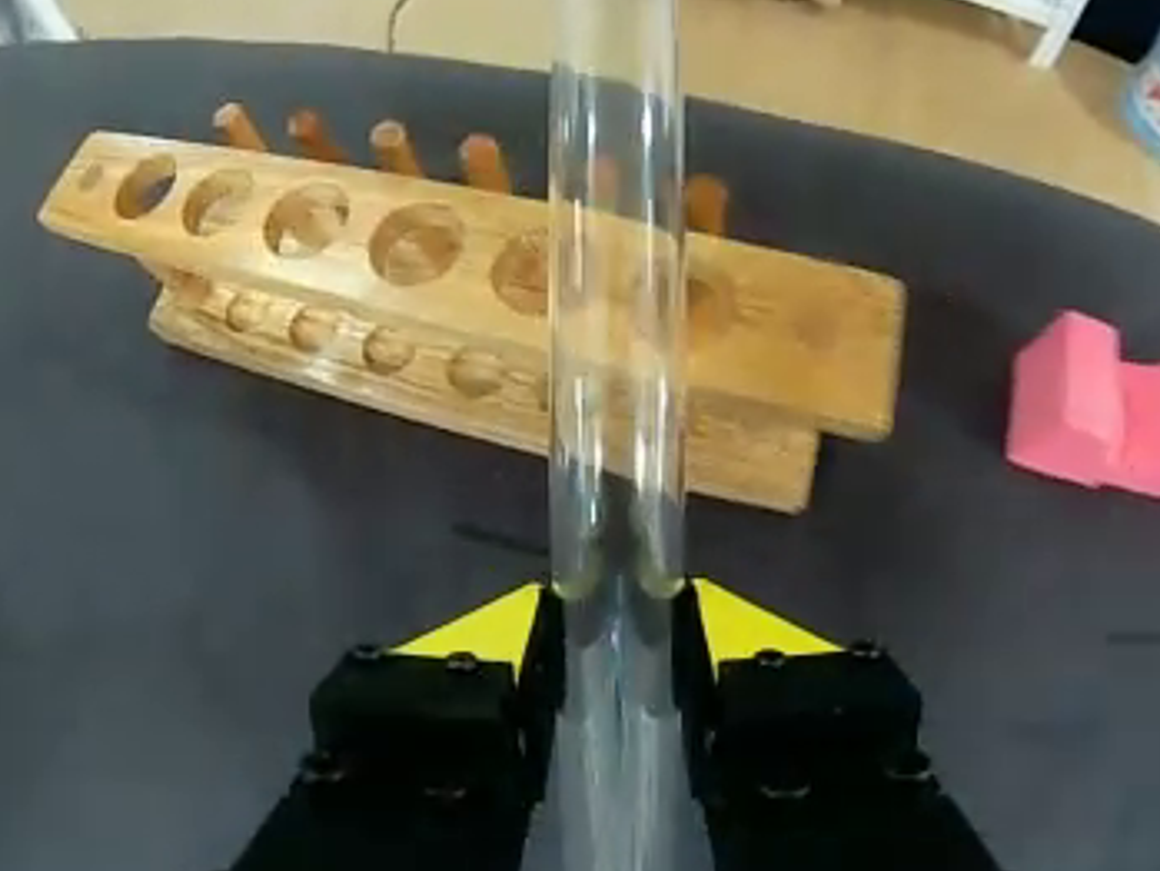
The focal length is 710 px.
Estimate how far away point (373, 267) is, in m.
0.146
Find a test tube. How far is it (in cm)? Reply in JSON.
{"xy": [609, 330], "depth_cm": 10.7}
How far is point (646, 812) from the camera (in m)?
0.097
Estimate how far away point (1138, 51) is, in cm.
132.1
